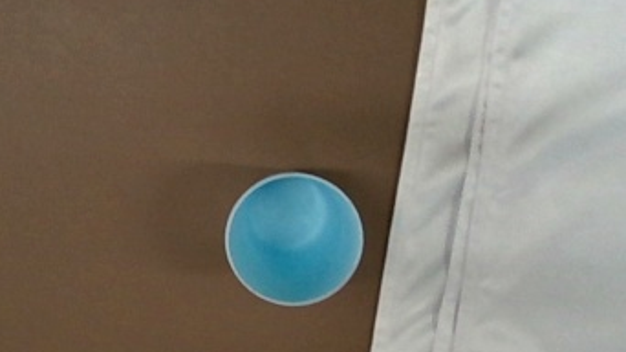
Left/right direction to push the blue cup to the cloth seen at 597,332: right.
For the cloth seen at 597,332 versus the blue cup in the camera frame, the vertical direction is down.
